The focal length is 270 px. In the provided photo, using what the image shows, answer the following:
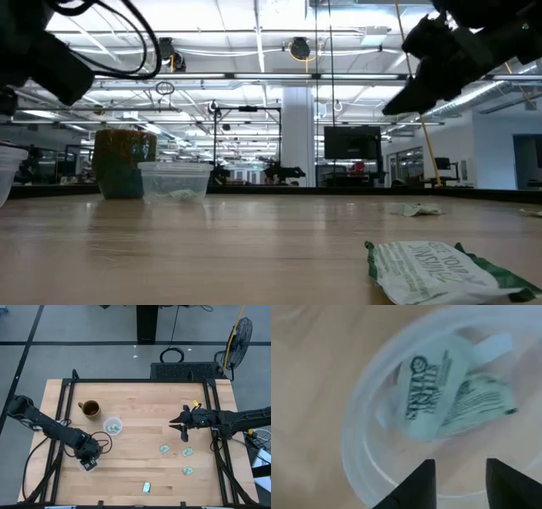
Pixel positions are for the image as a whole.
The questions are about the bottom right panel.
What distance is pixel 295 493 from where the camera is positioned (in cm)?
17.9

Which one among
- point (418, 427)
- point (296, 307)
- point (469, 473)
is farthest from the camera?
point (469, 473)

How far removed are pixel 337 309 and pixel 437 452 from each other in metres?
0.101

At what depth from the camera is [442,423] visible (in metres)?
0.146

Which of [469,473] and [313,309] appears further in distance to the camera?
[469,473]

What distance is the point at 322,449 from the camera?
162 mm

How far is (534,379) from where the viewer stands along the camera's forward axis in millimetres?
149

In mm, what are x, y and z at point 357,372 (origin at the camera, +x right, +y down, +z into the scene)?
(-24, -17, 139)

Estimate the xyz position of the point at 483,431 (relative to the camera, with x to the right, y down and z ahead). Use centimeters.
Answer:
(4.9, 1.5, 16.5)

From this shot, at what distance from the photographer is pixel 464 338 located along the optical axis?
0.130 m

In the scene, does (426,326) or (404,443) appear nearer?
(426,326)

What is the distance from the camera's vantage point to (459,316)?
127 millimetres

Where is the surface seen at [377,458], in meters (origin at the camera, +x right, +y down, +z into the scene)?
(-0.018, 0.032, 0.169)

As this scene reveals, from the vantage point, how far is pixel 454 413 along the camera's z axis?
145 mm

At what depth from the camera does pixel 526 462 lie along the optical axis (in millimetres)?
184

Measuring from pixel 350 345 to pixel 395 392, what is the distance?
0.032 metres

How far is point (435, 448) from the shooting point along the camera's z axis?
17.0 cm

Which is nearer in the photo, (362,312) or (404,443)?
(362,312)

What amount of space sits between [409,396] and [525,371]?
2.65 inches

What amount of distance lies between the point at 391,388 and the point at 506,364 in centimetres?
6.3

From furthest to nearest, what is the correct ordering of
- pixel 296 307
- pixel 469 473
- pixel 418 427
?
pixel 469 473, pixel 418 427, pixel 296 307

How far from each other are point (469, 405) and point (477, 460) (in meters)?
0.053

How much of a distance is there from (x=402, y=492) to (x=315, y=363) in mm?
86
